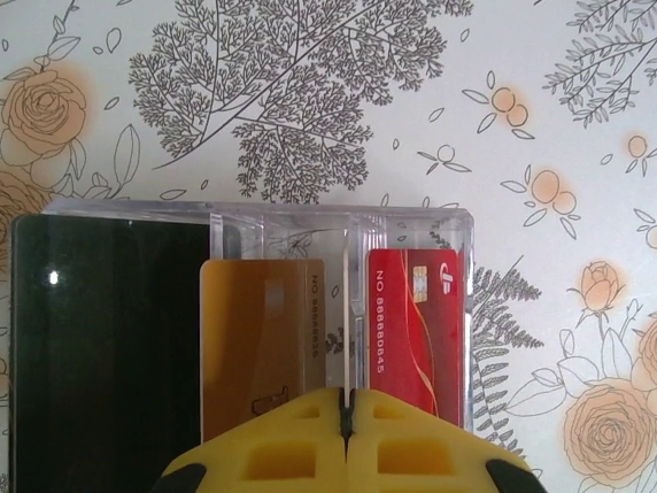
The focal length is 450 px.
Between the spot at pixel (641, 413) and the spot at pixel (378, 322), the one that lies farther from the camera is the spot at pixel (641, 413).
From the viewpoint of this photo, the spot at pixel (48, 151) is 6.0 inches away.
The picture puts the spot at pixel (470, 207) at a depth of 6.6 inches.
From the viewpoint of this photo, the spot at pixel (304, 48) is 6.4 inches away.
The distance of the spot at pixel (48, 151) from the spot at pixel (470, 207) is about 5.9 inches.
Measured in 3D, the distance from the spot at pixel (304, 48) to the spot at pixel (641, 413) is 7.5 inches.
